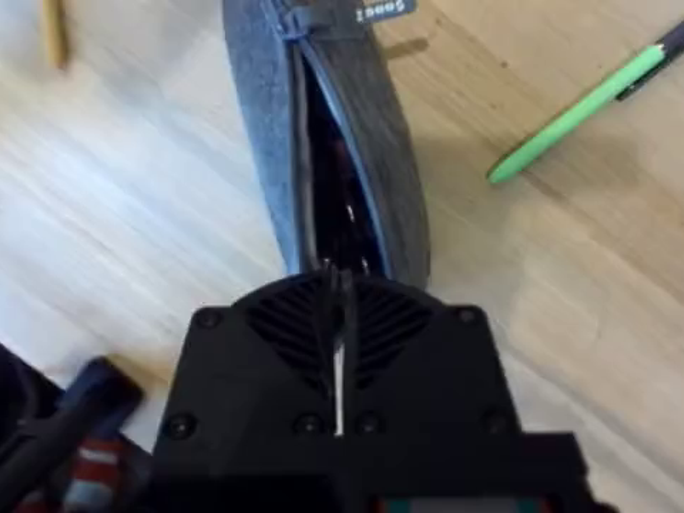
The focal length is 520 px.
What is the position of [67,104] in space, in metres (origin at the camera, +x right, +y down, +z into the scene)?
(-0.180, -0.100, 0.337)

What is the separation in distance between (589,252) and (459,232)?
0.262ft

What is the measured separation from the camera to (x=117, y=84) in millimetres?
332

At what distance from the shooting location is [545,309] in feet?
1.096

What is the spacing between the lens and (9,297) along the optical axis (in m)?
0.366

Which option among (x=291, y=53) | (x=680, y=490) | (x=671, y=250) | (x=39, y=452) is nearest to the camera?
(x=291, y=53)

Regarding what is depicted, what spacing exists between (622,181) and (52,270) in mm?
376

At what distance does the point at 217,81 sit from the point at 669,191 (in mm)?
283

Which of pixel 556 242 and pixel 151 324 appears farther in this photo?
pixel 151 324

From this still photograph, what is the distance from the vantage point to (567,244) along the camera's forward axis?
32.5cm

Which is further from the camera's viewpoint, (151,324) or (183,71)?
(151,324)

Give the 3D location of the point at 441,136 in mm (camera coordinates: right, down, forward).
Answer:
(61, -74, 320)

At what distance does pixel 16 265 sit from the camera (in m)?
0.361

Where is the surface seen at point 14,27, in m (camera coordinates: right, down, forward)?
(-0.212, -0.148, 0.331)

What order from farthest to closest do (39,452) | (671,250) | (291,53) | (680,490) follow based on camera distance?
(680,490) → (671,250) → (39,452) → (291,53)

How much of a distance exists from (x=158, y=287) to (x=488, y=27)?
26.6cm

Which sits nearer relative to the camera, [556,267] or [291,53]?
[291,53]

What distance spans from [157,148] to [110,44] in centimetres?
7.1

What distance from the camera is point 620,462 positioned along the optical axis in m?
0.349

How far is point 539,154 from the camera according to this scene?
1.019 ft

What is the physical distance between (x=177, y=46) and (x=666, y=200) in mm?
313

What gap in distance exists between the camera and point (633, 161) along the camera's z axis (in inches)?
12.29

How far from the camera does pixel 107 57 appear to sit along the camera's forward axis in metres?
0.329
